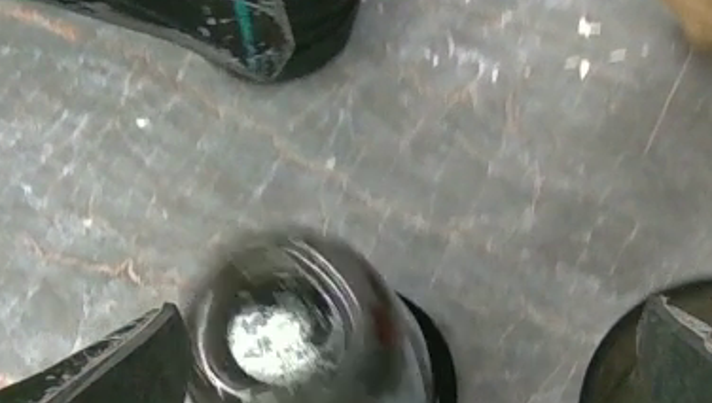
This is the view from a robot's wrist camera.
A string stretched from pixel <495, 118> to pixel <531, 246> would measure 70 mm.
Checking pixel <495, 118> against pixel <163, 369>, the one with less depth is pixel <163, 369>.
The distance from the camera to pixel <531, 246> comes out to 346 mm.
In camera coordinates, pixel <311, 150> has a depth of 397 mm.
Pixel <247, 226> appears at a camera distance of 383 mm.
Out of pixel <517, 313> and pixel <614, 10>, closest to the camera is pixel <517, 313>.
